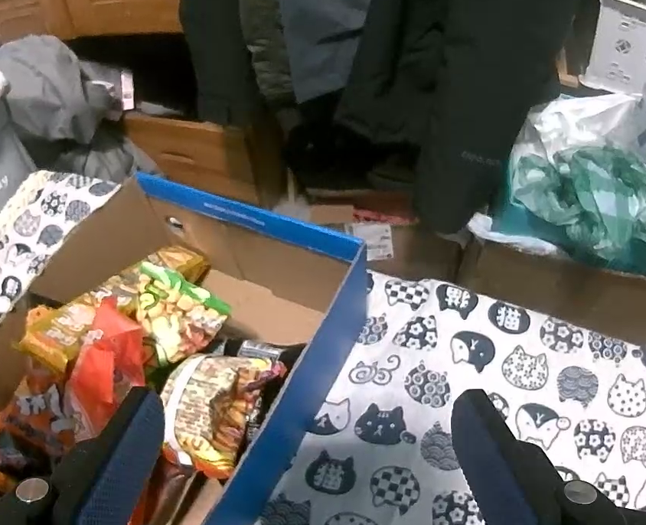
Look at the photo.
The spot at (50,100) appears at a camera distance of 728 mm.
Measured from the camera, the spot at (110,294) is 330 mm away.
The image puts the cloth @ (597,409) at a depth of 339 mm.
In this photo, of the spot at (344,478) and the spot at (94,198), the one closer to the camera is the spot at (344,478).
The spot at (178,117) appears at a camera distance of 941 mm.
